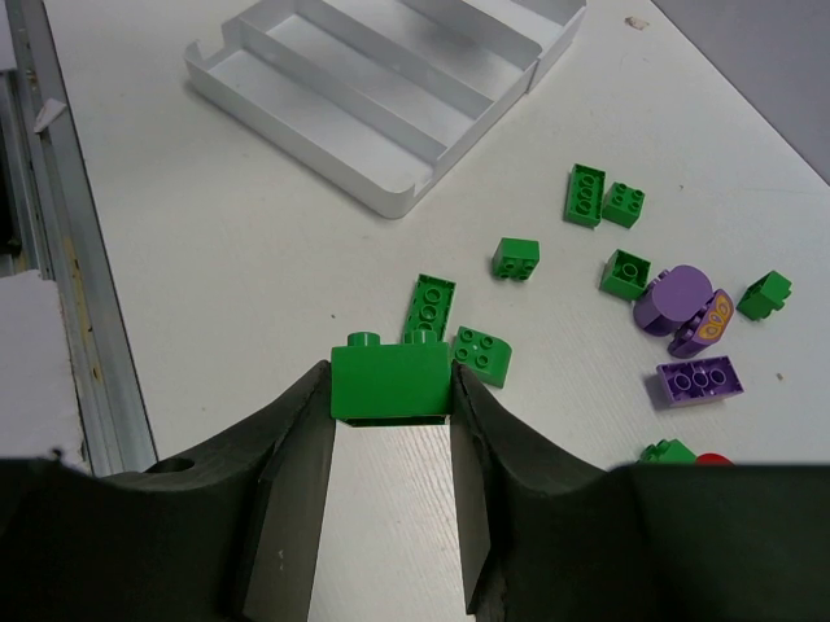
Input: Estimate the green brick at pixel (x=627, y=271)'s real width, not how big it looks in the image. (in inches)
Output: 1.4
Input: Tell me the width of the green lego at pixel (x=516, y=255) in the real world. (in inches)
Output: 1.5
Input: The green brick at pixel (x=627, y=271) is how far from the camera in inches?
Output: 17.5
